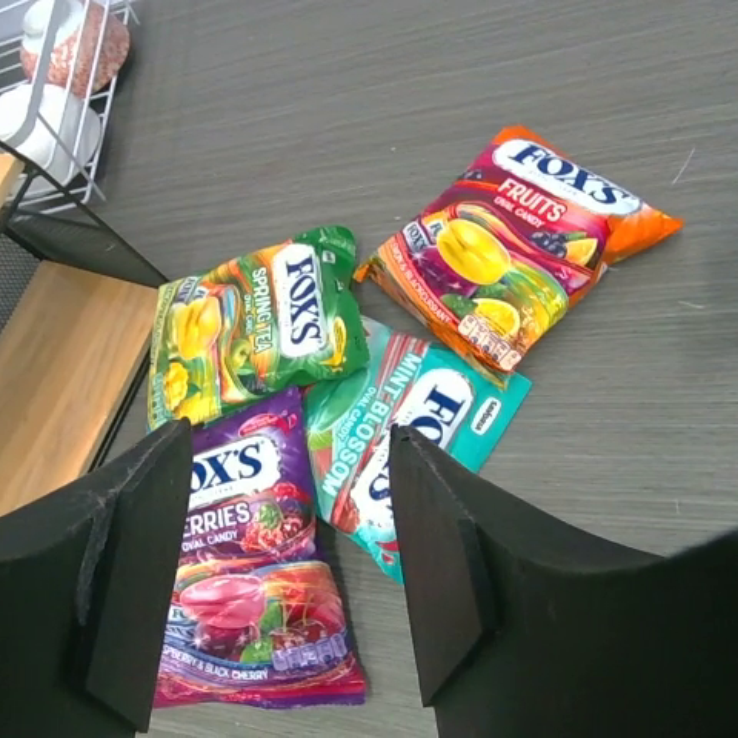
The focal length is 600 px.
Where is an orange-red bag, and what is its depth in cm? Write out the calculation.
Position in the image: (526, 231)
Opposite edges: (432, 329), (596, 173)
Size in the image = √((596 - 432)² + (329 - 173)²) = 226 px
Actual size ≈ 12.9 cm
Distance from the camera = focal length × actual size / size in the image = 600 × 12.9 / 226 = 34.2 cm
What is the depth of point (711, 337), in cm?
32.3
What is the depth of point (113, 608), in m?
0.089
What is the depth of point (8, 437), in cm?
46.1
